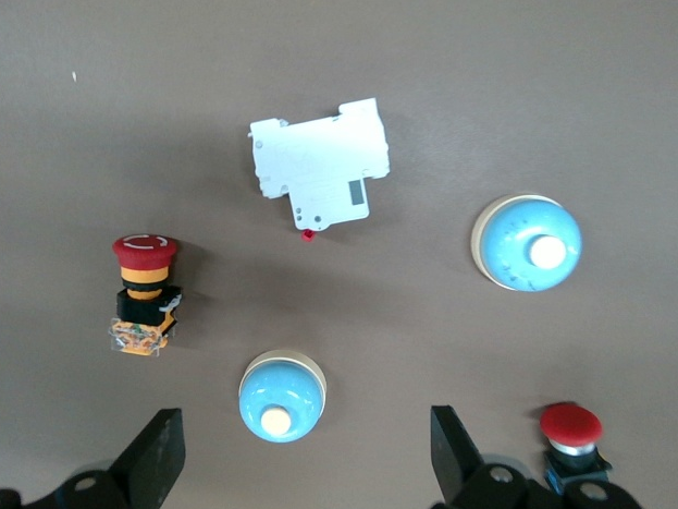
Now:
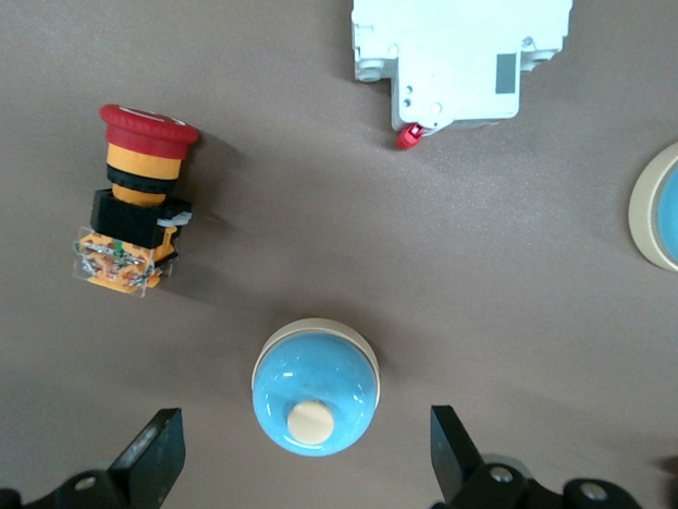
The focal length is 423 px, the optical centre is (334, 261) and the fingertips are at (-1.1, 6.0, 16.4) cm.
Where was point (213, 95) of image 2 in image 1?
[183, 216]
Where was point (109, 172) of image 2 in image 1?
[124, 283]
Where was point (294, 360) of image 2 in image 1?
[262, 381]
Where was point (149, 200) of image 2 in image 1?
[152, 295]
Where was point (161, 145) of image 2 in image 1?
[153, 262]
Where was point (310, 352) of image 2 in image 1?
[271, 375]
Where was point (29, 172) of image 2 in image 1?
[71, 282]
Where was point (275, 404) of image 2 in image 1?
[254, 411]
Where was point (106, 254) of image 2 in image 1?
[130, 333]
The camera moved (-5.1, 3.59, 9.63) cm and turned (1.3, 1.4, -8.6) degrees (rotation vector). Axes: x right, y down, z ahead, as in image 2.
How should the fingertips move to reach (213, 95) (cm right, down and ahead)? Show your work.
In image 1: (183, 216)
Lens distortion: small
Without the rotation = (183, 216) rotated by (-1.3, -1.4, 8.6) degrees = (180, 202)
Shift in y = 202 − 95 = 107 px
Pixels from centre = 202 − 261 = -59 px
Depth = (focal length × move down − pixels from centre × move ahead) ÷ shift = (423 × 3.59 − (-59) × 9.63) ÷ 107 = (1518.57 − (-568.17)) ÷ 107 = 2086.74 ÷ 107 = 19.5 cm
Right of the camera = (x − centre x) × depth ÷ focal length = (213 − 334) × 19.5 ÷ 423 = -5.6 cm
Down from the camera = (y − centre y) × depth ÷ focal length = (95 − 261) × 19.5 ÷ 423 = -7.7 cm
From the fingertips = (right, down, depth) − fingertips = (-5.6, -7.7, 19.5) − (-1.1, 6.0, 16.4) = (-4.5, -13.7, 3.1) cm
Would the fingertips close on that exact spot? no
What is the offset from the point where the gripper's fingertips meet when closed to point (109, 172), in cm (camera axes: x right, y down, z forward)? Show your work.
In image 1: (124, 283)
Lens distortion: small
Without the rotation = (124, 283) rotated by (-1.3, -1.4, 8.6) degrees = (109, 260)
Shift in y = 260 − 172 = 88 px
Pixels from centre = 260 − 261 = -1 px
Depth = (focal length × move down − pixels from centre × move ahead) ÷ shift = (423 × 3.59 − (-1) × 9.63) ÷ 88 = (1518.57 − (-9.63)) ÷ 88 = 1528.2 ÷ 88 = 17.4 cm
Right of the camera = (x − centre x) × depth ÷ focal length = (109 − 334) × 17.4 ÷ 423 = -9.3 cm
Down from the camera = (y − centre y) × depth ÷ focal length = (172 − 261) × 17.4 ÷ 423 = -3.7 cm
From the fingertips = (right, down, depth) − fingertips = (-9.3, -3.7, 17.4) − (-1.1, 6.0, 16.4) = (-8.2, -9.7, 1.0) cm
Would the fingertips close on that exact spot? no
